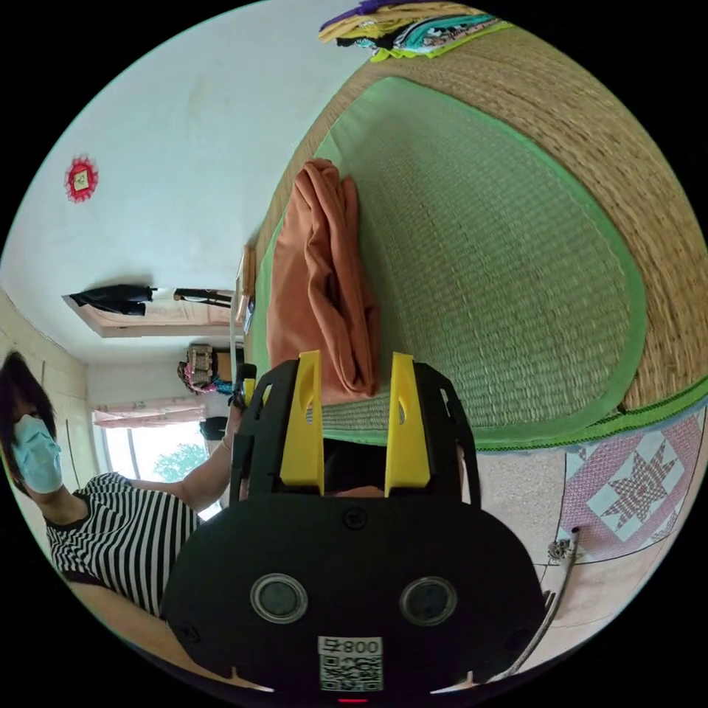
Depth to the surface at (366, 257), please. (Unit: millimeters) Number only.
366
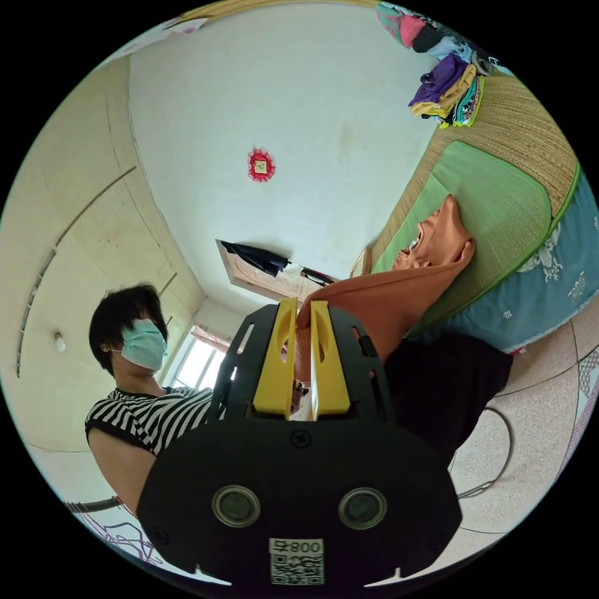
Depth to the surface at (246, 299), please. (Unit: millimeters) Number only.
4499
